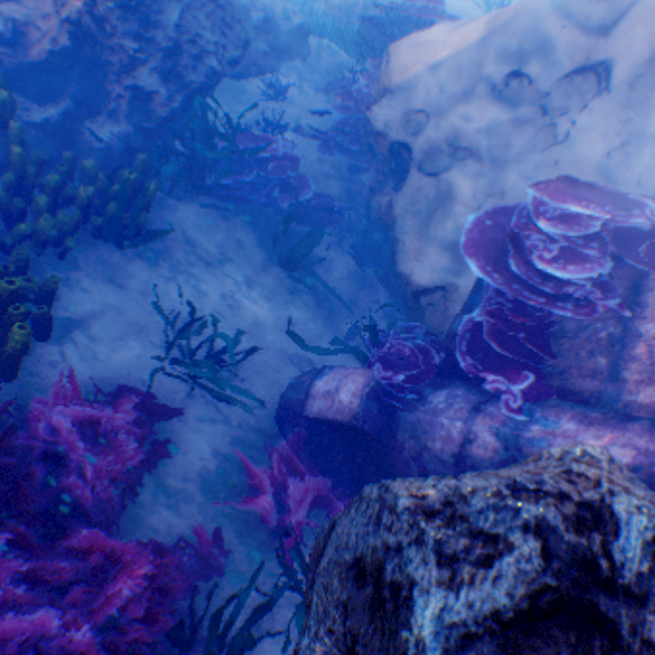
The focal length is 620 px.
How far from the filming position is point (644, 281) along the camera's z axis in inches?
195

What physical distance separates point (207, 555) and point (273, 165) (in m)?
5.44

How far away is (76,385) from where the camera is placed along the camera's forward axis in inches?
214

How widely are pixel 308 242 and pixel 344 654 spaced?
19.6ft

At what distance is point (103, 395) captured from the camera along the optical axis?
5.83 metres

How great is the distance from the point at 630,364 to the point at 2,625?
441 cm

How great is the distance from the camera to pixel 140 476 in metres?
5.34

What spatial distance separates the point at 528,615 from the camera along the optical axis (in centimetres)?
218

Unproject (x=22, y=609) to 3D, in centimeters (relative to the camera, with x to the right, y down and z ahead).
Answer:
(-179, 166, 367)

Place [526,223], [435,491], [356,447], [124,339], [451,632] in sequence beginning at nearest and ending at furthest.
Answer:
1. [451,632]
2. [435,491]
3. [526,223]
4. [356,447]
5. [124,339]

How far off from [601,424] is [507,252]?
6.07 feet

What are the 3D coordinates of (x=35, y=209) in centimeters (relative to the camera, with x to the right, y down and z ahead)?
(-306, -123, 664)

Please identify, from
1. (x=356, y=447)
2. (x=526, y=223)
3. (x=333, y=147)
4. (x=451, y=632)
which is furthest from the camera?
(x=333, y=147)

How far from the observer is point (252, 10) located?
11.6 meters

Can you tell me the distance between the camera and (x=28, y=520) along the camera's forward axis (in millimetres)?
4621

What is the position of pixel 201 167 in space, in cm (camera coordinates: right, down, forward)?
(-167, -214, 838)

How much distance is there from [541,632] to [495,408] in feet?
9.23

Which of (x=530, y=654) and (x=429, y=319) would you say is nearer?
(x=530, y=654)

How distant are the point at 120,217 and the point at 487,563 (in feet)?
19.7

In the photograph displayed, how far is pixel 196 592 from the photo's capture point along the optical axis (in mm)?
4755

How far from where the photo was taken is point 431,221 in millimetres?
7176

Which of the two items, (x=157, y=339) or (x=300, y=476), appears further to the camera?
(x=157, y=339)

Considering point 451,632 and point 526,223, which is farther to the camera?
point 526,223
